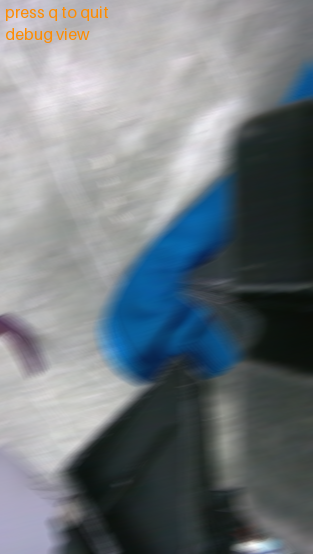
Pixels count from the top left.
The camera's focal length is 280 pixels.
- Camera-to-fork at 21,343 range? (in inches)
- The fork at 21,343 has a depth from the camera of 9.4 inches.
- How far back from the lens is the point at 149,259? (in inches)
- The point at 149,259 appears at a camera distance of 5.9 inches.
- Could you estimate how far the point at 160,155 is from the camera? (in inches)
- The point at 160,155 appears at a camera distance of 5.1 inches.
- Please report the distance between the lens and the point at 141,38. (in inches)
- The distance between the lens and the point at 141,38 is 4.3 inches.
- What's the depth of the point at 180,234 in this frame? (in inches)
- The distance from the camera to the point at 180,234 is 5.4 inches.
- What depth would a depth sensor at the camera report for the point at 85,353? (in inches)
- The point at 85,353 has a depth from the camera of 9.1 inches.
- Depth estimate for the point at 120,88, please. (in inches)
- The point at 120,88 is at a depth of 4.7 inches.
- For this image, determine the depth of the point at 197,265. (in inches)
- The point at 197,265 sits 5.5 inches from the camera.
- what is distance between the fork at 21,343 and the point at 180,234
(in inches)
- The direct distance between the fork at 21,343 and the point at 180,234 works out to 7.1 inches.
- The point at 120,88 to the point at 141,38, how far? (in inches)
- Taking depth into account, the point at 120,88 and the point at 141,38 are 0.7 inches apart.
